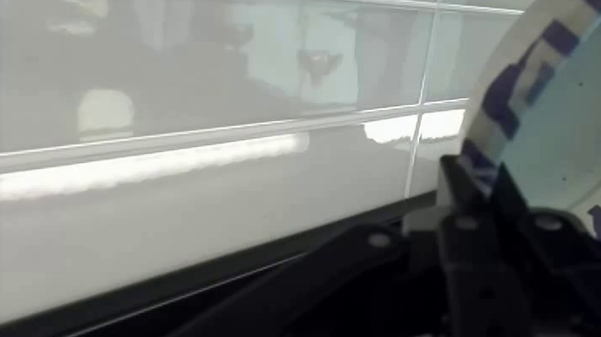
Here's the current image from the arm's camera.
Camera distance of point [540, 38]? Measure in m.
0.126 m.
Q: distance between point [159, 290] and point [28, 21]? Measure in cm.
19.3 cm.
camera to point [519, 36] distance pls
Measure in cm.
13.8 cm.
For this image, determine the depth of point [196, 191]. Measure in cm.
43.9 cm.
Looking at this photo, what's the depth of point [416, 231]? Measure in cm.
13.3 cm.
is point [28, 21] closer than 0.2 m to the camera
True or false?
False.
